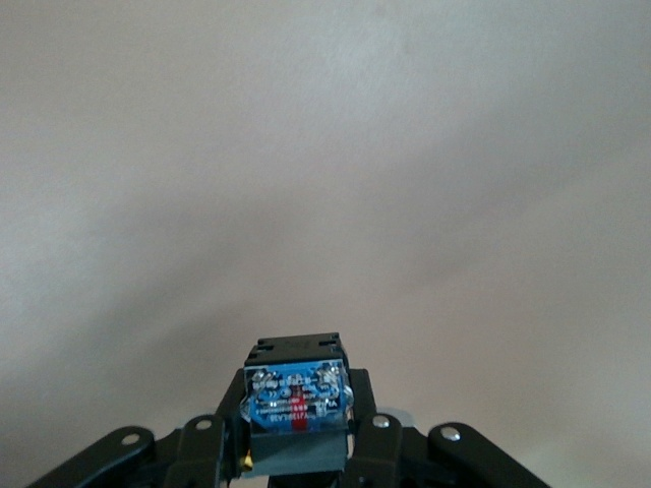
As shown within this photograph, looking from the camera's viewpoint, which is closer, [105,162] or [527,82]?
[105,162]

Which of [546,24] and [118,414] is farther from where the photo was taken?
[118,414]

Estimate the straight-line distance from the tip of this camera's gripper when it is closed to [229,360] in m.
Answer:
0.17

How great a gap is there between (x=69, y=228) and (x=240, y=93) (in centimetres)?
15.4

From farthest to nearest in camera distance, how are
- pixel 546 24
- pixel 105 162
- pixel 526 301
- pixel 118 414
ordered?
1. pixel 526 301
2. pixel 118 414
3. pixel 546 24
4. pixel 105 162

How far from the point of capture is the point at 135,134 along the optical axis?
0.883ft

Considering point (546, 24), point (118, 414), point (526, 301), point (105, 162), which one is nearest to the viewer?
point (105, 162)

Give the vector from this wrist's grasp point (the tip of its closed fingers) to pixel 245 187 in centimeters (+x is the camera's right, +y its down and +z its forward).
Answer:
(-4.9, -10.2, 12.4)

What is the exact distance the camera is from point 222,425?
117 mm

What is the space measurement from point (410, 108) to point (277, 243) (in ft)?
0.47

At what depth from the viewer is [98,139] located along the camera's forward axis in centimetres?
26.6

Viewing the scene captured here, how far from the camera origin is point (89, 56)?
25.4 cm

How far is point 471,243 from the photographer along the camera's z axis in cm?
32.5

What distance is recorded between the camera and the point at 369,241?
0.31m

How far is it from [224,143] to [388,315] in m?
0.19

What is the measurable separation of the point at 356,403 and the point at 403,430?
0.02 m

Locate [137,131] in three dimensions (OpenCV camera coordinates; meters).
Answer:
(-0.131, -0.078, 0.269)

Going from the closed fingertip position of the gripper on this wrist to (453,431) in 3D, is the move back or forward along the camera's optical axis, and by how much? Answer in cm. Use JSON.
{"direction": "back", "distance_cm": 5.7}

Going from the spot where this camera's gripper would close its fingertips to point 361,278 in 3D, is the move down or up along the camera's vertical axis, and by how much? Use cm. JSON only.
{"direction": "up", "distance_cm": 3.4}

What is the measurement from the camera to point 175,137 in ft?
0.90

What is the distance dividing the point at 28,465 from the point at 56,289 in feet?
0.50

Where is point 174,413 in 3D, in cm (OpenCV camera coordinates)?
(-12.6, 13.8, 32.1)

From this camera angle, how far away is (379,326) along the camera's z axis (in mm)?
330

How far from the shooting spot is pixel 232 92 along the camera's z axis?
27.2cm

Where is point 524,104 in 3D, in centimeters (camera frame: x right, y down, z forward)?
(15.3, -11.0, 30.5)

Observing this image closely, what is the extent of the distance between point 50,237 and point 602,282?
45.4cm

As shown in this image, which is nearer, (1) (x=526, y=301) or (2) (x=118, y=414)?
(2) (x=118, y=414)
